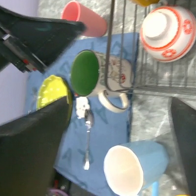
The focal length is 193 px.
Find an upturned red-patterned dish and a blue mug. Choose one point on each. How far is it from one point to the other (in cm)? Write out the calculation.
Upturned red-patterned dish: pixel (168, 34), depth ≈ 33.1 cm
Blue mug: pixel (134, 167), depth ≈ 36.2 cm
Gap in the image plane ≈ 25.1 cm
Depth gap = 36.2 - 33.1 = 3.1 cm
Straight-line distance = sqrt(gap in the image plane^2 + depth gap^2) = sqrt(25.1^2 + 3.1^2) = 25.3 cm
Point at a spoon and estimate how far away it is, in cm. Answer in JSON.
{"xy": [86, 142], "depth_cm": 54.2}
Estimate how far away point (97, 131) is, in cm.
51.9
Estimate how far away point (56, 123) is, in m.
0.124
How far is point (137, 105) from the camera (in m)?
0.448
